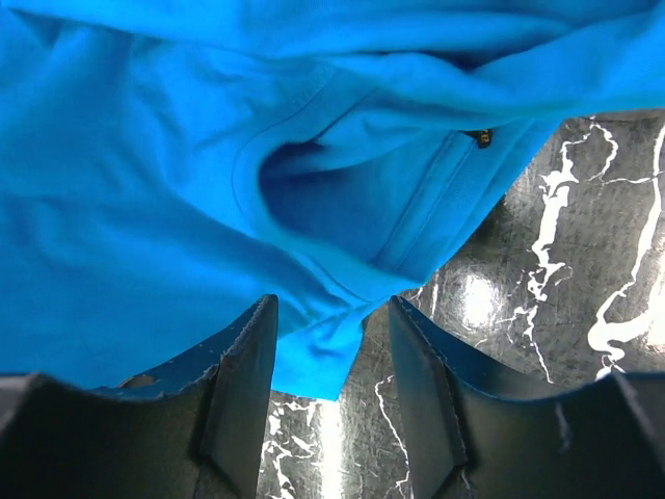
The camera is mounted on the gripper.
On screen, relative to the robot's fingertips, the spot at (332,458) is lower.
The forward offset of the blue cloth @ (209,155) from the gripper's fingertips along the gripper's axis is 2.8 in.
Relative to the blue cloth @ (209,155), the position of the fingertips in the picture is lower.
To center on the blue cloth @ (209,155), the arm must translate left.
